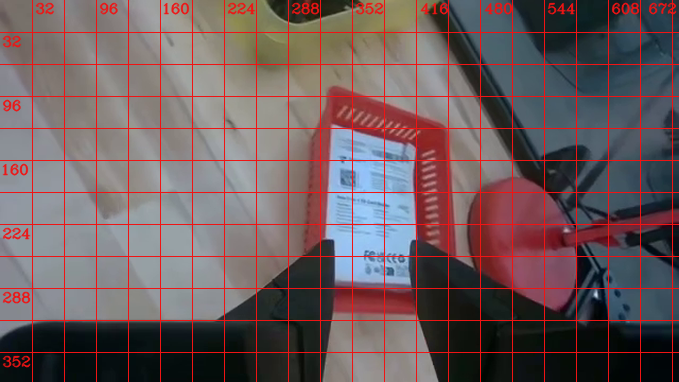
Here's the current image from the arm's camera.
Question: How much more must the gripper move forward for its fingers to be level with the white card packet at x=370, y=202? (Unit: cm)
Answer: 14.4 centimeters

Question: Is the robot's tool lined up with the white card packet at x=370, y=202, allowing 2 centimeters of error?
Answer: no

